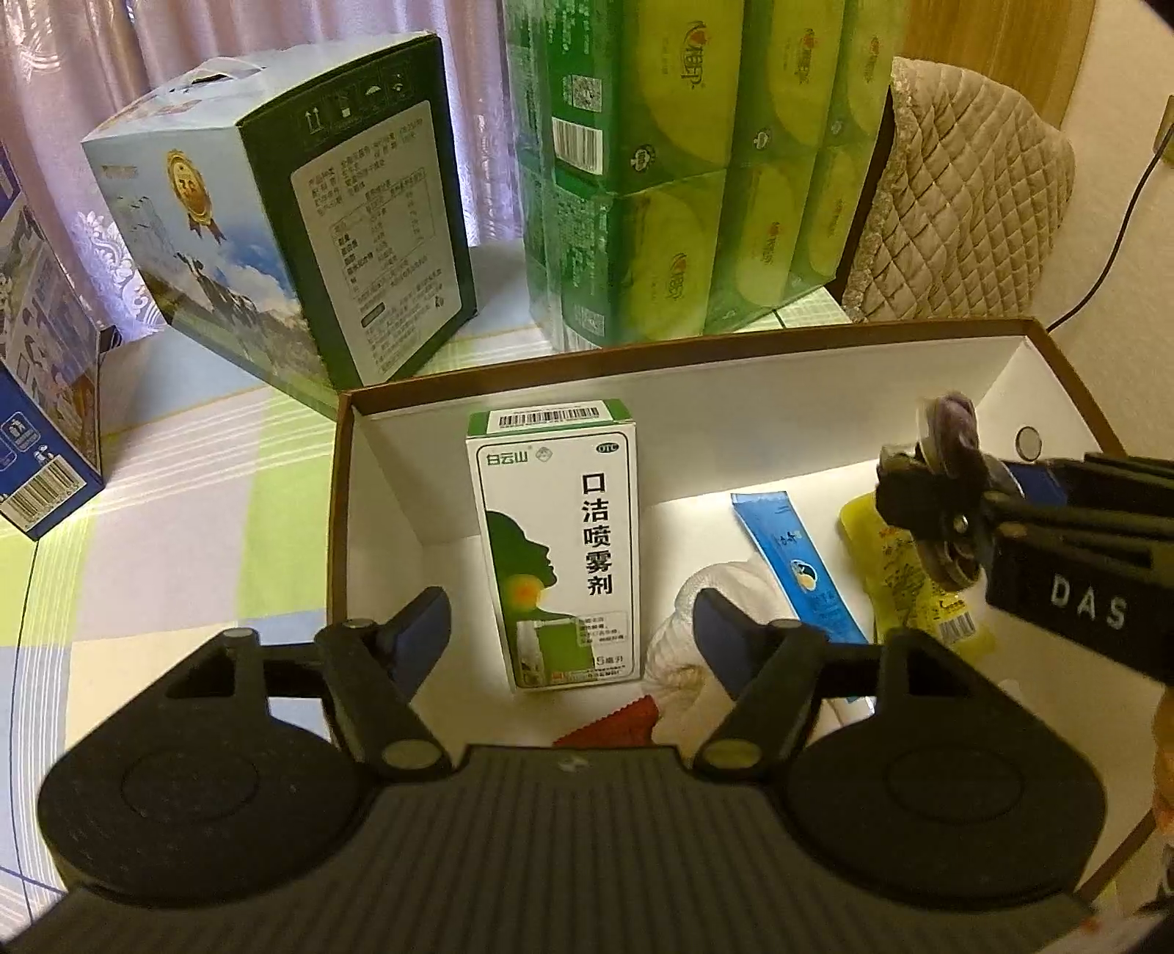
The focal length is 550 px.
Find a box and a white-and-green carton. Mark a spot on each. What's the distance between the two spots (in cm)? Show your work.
Box: at (283, 194), depth ~ 18.8 cm
White-and-green carton: at (552, 468), depth ~ 17.9 cm
Gap in the image plane ~ 16.4 cm
Depth gap = 18.8 - 17.9 = 0.9 cm
Straight-line distance = sqrt(gap in the image plane**2 + depth gap**2) = sqrt(16.4**2 + 0.9**2) = 16.4 cm
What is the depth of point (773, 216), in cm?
29.9
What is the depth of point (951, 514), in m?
0.138
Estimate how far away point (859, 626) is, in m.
0.244
